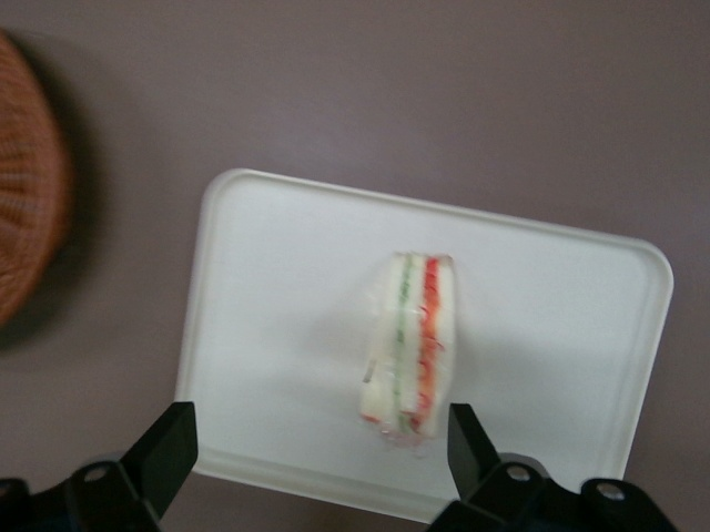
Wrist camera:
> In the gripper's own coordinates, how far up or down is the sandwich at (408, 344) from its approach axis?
0.02 meters down
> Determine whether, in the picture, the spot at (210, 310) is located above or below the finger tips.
above
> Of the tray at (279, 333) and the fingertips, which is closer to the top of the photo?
the tray at (279, 333)
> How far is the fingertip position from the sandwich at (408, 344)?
approx. 0.15 meters
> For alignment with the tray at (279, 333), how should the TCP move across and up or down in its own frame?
0.05 meters to the left, 0.03 meters down
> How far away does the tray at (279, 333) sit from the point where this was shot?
approx. 0.37 meters
